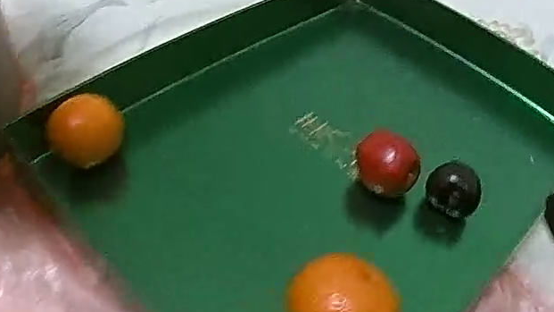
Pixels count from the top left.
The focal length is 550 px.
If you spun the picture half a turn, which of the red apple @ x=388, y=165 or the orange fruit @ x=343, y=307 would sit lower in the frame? the red apple
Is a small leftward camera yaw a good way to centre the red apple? no
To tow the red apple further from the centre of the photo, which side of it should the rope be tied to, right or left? right
